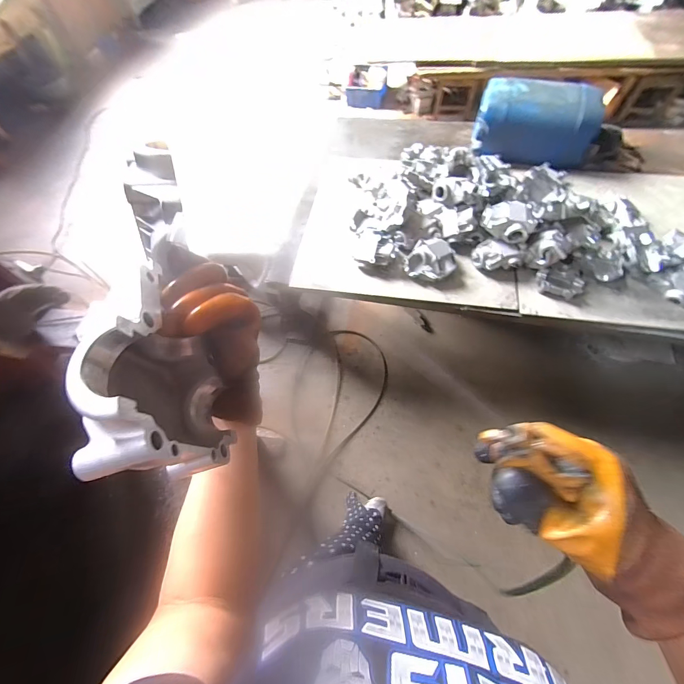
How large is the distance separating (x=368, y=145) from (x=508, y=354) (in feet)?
4.112

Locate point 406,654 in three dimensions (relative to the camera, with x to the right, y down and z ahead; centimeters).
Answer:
(3.7, 18.1, 19.5)

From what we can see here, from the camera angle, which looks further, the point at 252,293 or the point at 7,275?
the point at 252,293

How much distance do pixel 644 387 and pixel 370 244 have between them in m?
1.287

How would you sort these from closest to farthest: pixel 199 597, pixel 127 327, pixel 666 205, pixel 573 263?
pixel 127 327
pixel 199 597
pixel 573 263
pixel 666 205

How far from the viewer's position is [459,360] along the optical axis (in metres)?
1.671

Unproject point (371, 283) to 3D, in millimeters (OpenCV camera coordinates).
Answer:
(106, -213, 1226)

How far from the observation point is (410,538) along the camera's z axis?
117.5 cm

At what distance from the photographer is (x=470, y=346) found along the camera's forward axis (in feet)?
5.341

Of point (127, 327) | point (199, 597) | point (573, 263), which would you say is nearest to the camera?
point (127, 327)

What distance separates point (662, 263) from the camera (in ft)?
3.656

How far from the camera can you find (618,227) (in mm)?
1187

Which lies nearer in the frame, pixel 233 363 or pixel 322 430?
pixel 233 363

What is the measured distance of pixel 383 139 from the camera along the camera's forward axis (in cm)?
167.6

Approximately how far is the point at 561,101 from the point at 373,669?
1.811m

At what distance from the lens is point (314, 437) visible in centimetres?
132.7

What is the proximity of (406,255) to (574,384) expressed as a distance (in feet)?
3.323

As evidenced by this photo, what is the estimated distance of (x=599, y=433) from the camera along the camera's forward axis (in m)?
1.501

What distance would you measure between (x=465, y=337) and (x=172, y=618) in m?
1.551

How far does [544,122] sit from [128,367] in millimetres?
1694

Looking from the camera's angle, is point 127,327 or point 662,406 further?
point 662,406

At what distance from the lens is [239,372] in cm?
30.9

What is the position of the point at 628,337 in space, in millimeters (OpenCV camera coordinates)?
(1134, -17, 1331)
